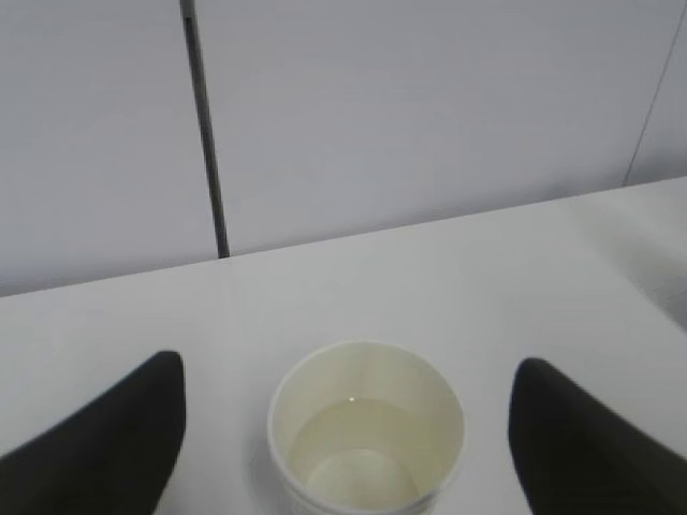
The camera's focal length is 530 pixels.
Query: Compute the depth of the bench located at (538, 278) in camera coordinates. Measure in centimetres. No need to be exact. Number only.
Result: 39
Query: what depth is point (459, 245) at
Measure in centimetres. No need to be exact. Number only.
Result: 42
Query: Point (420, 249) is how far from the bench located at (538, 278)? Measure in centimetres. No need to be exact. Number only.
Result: 9
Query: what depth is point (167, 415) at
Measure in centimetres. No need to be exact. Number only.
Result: 11
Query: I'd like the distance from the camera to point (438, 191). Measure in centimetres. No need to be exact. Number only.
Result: 45
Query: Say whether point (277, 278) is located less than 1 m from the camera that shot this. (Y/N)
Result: Y.
